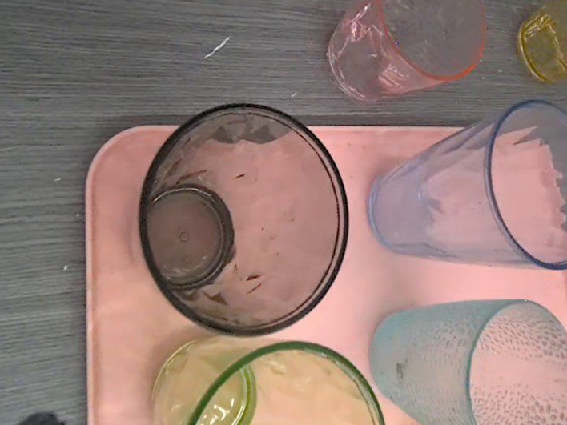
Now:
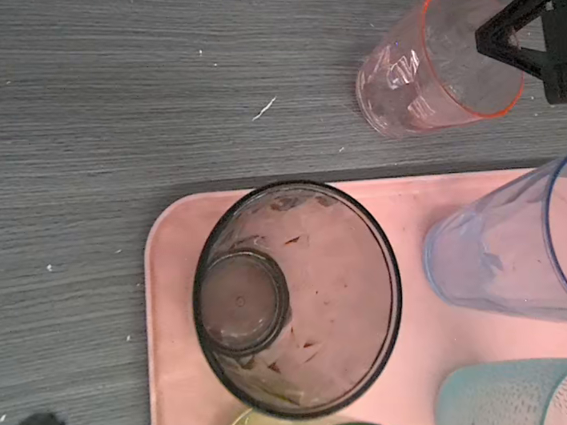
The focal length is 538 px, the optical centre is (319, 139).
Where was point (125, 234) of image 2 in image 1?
[65, 163]
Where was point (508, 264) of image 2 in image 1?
[448, 208]
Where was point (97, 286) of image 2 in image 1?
[33, 214]
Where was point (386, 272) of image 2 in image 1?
[333, 199]
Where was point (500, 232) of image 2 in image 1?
[444, 178]
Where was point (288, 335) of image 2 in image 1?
[232, 271]
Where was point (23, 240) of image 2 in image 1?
out of view
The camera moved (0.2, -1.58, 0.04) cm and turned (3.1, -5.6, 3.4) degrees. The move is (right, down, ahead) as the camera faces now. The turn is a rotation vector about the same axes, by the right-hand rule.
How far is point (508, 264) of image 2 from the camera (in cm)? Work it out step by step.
Match in image 1: (448, 208)
Lens distortion: small, but non-square pixels can throw off triangulation
Depth by eye ≈ 28.2 cm
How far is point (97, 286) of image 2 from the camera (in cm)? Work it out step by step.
Match in image 1: (33, 214)
Lens distortion: small, but non-square pixels can throw off triangulation
Depth by eye ≈ 30.9 cm
